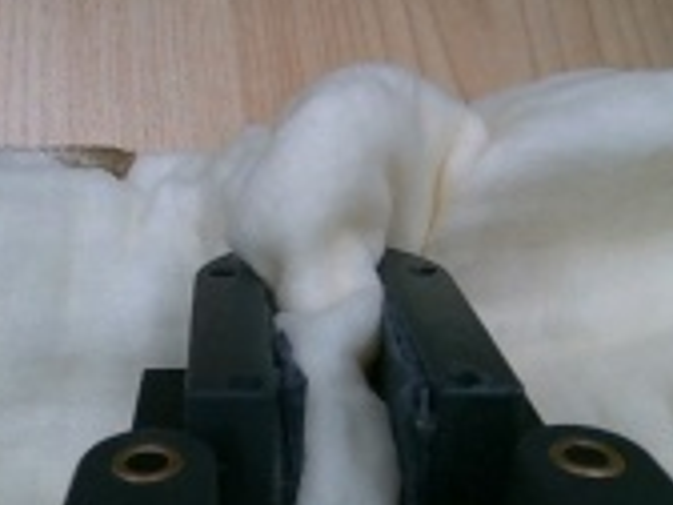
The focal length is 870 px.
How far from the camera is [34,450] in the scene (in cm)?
10.0

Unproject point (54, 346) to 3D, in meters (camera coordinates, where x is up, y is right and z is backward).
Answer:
(-0.013, -0.038, -0.114)

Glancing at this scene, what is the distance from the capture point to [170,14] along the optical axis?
0.139m

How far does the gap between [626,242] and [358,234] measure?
0.096 feet

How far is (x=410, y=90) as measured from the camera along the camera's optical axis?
0.320ft

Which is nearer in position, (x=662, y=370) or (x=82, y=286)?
(x=662, y=370)

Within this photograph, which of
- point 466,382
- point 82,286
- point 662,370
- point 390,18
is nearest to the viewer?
point 466,382

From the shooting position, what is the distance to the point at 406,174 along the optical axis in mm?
96

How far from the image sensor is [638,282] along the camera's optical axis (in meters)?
0.097

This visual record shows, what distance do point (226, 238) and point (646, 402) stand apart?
48 millimetres

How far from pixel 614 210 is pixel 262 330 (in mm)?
42

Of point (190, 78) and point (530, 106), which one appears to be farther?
point (190, 78)

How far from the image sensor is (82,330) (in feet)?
0.368

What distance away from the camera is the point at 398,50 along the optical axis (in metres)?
0.136

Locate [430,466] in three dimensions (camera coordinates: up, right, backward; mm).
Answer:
(-17, 7, -72)

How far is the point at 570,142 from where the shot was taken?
0.096 meters

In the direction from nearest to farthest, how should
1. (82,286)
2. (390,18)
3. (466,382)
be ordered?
(466,382), (82,286), (390,18)

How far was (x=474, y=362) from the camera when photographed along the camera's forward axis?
74mm

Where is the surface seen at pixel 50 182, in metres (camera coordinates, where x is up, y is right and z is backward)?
(0.010, -0.042, -0.125)

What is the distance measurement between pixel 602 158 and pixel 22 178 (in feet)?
0.263

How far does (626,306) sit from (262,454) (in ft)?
0.152

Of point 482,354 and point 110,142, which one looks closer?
point 482,354
